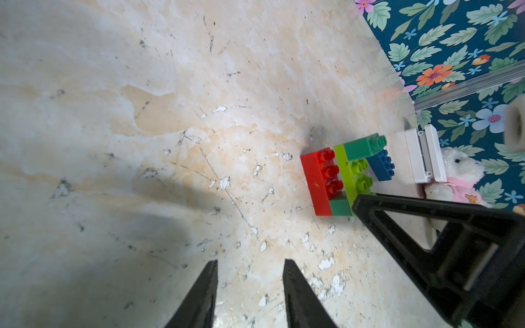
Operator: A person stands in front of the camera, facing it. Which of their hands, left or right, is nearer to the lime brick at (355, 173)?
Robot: left
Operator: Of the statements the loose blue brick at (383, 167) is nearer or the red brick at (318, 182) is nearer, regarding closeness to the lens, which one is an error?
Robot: the loose blue brick is nearer
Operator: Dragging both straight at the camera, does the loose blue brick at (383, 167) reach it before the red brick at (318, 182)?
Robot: no
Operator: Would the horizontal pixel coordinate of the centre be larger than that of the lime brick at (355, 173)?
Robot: no
